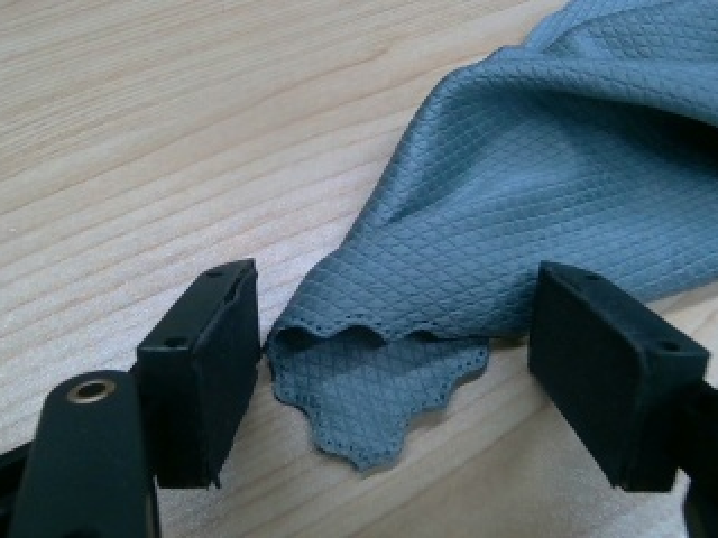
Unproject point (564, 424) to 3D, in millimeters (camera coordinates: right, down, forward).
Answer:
(42, 32, 100)

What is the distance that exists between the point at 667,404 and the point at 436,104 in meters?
0.072

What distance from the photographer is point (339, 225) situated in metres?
0.125

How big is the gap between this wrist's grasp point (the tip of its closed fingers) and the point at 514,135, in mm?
49

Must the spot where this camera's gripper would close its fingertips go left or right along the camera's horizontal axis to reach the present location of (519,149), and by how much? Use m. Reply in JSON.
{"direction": "right", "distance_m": 0.030}

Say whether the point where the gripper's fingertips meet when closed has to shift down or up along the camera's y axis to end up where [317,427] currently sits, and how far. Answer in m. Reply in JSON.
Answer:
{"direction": "down", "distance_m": 0.024}

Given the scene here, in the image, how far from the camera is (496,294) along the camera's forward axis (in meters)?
0.094

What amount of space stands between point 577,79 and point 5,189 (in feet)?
0.479

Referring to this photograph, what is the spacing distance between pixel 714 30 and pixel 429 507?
13.7 centimetres

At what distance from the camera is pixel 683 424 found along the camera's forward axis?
0.063m

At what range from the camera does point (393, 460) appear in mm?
96

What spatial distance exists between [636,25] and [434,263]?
9.1cm

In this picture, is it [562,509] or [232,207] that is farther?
[232,207]

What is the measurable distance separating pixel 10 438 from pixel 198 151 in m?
0.083

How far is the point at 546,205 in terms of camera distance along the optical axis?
0.105 metres

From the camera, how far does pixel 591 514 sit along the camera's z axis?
92 millimetres

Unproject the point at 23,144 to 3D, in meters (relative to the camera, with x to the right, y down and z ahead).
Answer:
(-0.097, -0.036, 0.137)

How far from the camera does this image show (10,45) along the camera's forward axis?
160 mm

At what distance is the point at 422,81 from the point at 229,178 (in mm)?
68

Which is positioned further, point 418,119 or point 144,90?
point 144,90

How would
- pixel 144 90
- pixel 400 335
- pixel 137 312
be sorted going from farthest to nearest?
pixel 144 90, pixel 137 312, pixel 400 335

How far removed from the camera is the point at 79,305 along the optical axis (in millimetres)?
112

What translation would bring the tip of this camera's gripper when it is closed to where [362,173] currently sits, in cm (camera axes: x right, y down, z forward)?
(-0.6, -3.4, 2.0)

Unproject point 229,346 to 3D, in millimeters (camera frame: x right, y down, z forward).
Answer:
(-21, 12, 77)

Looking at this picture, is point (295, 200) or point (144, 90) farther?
point (144, 90)

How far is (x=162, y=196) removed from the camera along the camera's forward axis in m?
0.129

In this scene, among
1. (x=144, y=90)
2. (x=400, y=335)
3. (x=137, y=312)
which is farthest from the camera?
(x=144, y=90)
